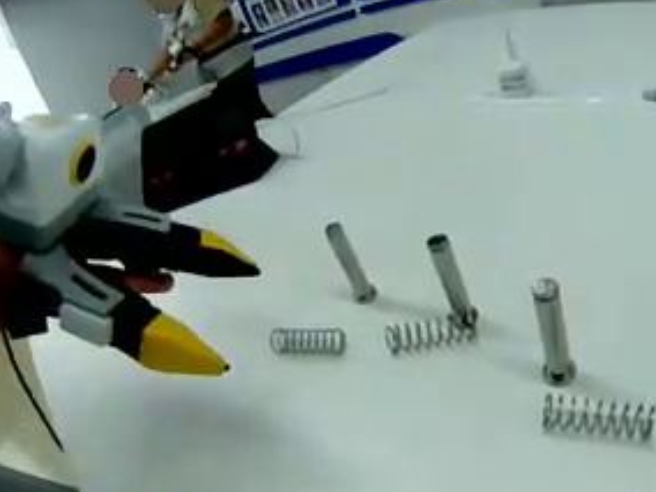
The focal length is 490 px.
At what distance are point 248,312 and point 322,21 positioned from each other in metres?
3.14

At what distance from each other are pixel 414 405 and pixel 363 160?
353 mm

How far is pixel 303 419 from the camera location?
26.1cm

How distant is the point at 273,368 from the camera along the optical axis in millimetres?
309

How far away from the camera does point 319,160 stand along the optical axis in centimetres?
59.7

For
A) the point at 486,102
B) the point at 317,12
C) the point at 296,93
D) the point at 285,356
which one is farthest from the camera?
the point at 296,93

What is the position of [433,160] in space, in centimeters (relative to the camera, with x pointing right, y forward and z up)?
(10.2, 46.6, 8.5)

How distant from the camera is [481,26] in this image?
967 mm

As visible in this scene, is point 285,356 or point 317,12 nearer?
point 285,356

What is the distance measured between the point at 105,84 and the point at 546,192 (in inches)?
183.14

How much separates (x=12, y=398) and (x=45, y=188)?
276.0 centimetres

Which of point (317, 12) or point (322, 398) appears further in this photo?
point (317, 12)

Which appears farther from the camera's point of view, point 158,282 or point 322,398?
point 158,282

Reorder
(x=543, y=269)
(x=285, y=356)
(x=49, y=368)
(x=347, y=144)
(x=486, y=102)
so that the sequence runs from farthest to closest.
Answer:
(x=347, y=144) → (x=486, y=102) → (x=49, y=368) → (x=285, y=356) → (x=543, y=269)

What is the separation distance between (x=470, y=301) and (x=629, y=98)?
0.32 m

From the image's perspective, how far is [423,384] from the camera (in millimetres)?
244

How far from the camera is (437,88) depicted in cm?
66.3

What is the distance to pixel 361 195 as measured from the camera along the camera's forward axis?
464mm

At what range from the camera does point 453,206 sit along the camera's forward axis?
1.237 ft

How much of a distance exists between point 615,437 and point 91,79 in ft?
15.74

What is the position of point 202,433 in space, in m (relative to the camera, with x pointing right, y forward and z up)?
(-0.084, 0.287, -0.116)

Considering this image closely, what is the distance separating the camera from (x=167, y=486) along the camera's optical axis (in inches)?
10.26

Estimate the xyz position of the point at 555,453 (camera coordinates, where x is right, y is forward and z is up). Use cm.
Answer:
(9.5, 17.7, -8.9)
